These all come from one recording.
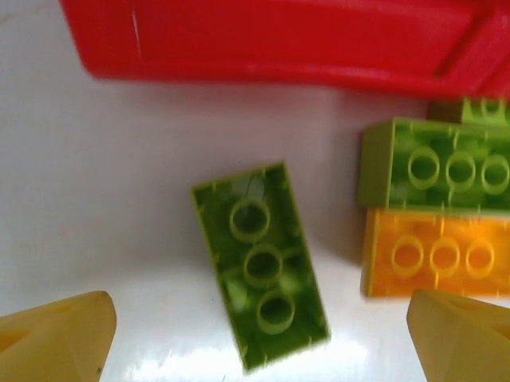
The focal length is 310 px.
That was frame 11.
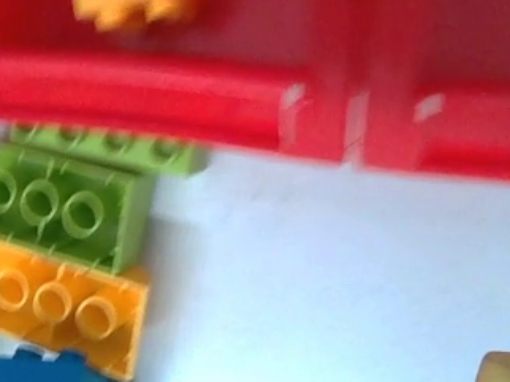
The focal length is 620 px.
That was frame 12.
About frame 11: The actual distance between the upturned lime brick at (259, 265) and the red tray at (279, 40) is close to 70 mm.
